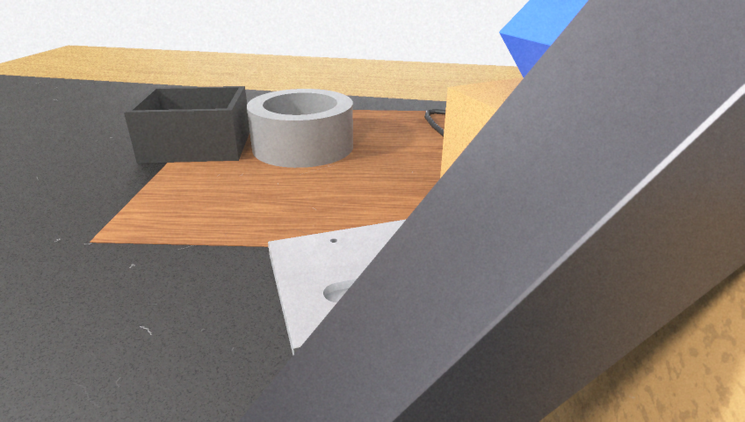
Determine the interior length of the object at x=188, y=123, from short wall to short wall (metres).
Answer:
0.088 metres
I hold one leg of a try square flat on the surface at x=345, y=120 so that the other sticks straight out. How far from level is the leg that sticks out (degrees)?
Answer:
0 degrees
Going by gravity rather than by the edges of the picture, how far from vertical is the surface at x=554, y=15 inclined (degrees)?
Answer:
50 degrees
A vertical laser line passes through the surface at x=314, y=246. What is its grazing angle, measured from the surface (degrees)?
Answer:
90 degrees
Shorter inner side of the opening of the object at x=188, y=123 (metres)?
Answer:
0.075 metres
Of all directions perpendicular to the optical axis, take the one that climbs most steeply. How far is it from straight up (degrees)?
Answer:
30 degrees
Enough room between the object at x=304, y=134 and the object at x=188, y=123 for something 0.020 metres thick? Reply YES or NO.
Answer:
NO
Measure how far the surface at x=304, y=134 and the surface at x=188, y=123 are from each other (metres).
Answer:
0.113 metres
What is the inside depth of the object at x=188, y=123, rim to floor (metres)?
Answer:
0.047 metres
